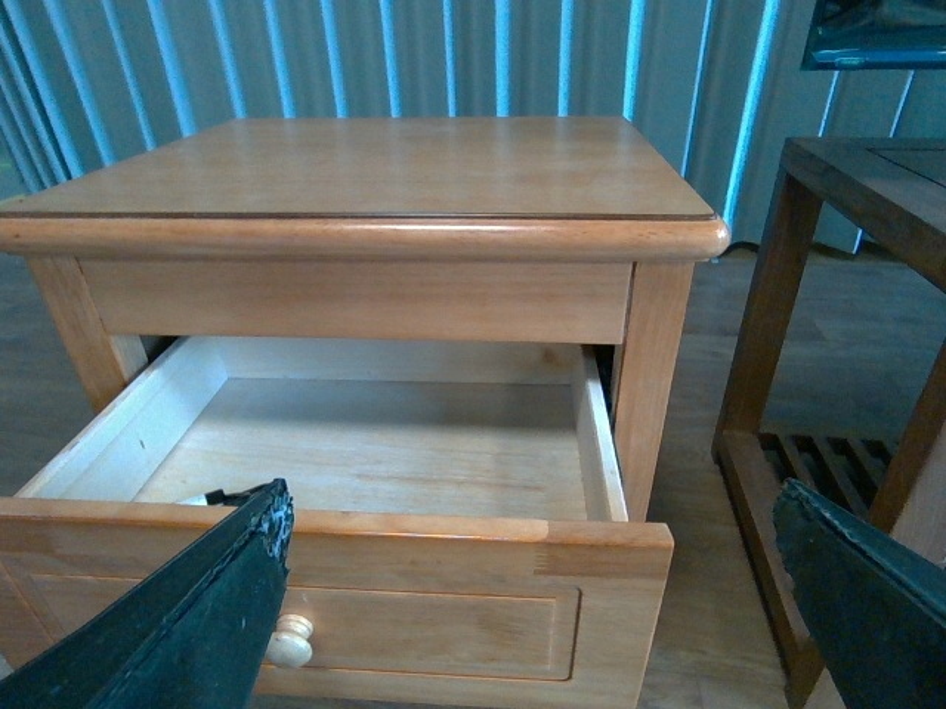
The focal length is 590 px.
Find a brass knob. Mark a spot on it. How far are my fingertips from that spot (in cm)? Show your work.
Where the fingertips would meet: at (520, 494), depth ≈ 10.0 cm
Brass knob: at (291, 640), depth ≈ 28.5 cm
Forward = object depth − fingertip depth = 28.5 − 10.0 = 18.5 cm
Right of the fingertips ≈ -9.7 cm
Down from the fingertips ≈ 11.3 cm
Total distance = √(forward² + right² + down²) = √(18.5² + (-9.7)² + 11.3²) = 23.7 cm
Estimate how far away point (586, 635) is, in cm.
29.2
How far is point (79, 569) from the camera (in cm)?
29.5
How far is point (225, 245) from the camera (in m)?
0.368
